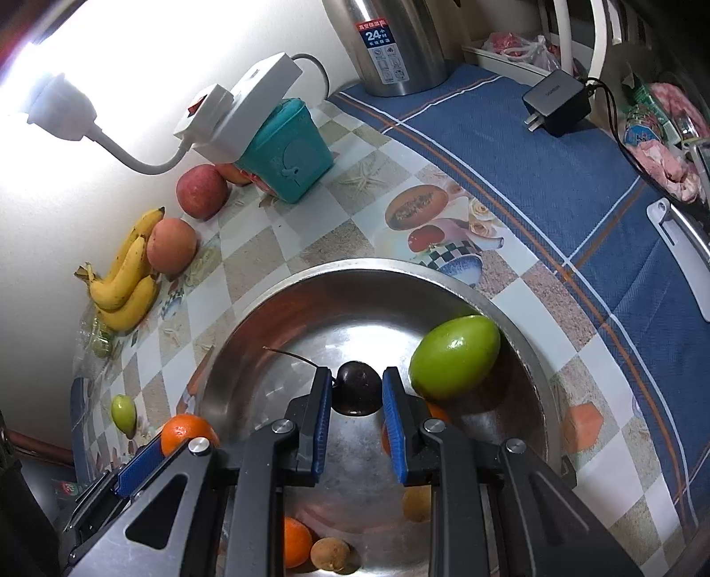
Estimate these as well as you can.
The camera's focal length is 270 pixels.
Q1. Please estimate how far point (422, 328) lies from point (311, 380). Use inches. Reply in plain English.
A1. My estimate is 3.3 inches.

Q2. How far into the scene is point (311, 380), counting from the camera? Use inches. Reply in plain English.
A2. I'd estimate 7.2 inches.

Q3. please estimate depth for point (496, 381)
Use inches. Reply in plain English.
A3. Roughly 5.0 inches from the viewpoint.

